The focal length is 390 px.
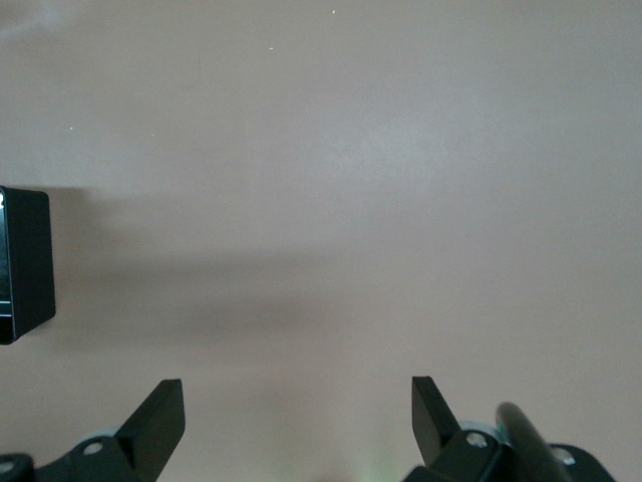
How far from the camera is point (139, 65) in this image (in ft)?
2.035

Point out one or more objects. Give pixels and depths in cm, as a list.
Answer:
- box [25,260]: 58.7 cm

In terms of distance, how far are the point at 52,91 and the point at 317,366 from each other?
0.634 meters

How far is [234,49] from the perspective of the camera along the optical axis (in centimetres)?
61.4

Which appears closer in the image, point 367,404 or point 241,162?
point 241,162

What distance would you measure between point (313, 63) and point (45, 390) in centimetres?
73.7

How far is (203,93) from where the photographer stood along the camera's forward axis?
0.623m

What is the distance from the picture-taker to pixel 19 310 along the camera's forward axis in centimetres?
57.9

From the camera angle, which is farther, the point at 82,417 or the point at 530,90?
the point at 82,417

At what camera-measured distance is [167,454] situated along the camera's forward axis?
5.36 inches

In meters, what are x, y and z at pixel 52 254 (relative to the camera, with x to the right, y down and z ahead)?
(-0.464, 0.020, 0.659)

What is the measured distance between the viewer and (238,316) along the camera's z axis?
66.7 centimetres

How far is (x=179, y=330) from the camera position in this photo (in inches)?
26.51

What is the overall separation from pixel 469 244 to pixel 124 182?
0.583 metres

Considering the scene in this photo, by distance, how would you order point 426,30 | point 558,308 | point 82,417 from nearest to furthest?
point 426,30 < point 558,308 < point 82,417

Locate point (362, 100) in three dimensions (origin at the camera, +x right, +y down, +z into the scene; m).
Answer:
(0.062, -0.226, 0.619)

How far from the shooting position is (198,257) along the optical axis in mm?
656

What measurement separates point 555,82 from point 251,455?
81.3 centimetres
